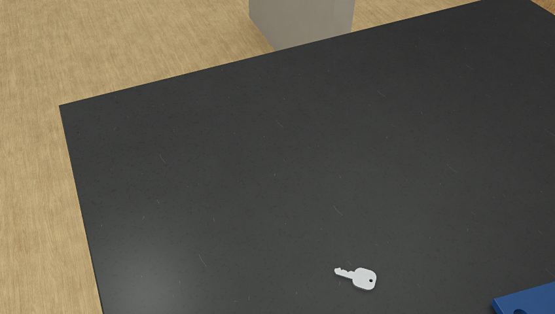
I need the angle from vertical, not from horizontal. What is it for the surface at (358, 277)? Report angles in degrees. 90 degrees
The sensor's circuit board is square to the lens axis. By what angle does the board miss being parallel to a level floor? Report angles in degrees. 44 degrees
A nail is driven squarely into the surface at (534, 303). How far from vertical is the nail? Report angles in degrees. 0 degrees
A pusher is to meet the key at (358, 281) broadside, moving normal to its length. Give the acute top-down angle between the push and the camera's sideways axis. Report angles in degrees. 71 degrees
